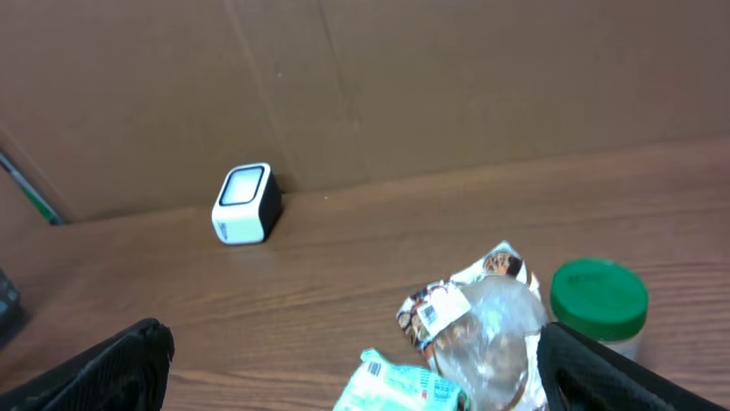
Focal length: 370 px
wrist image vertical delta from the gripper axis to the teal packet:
213 mm down
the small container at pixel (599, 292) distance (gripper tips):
266 mm
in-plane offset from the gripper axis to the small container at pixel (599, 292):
183 mm right, 110 mm down
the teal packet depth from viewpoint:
327 mm
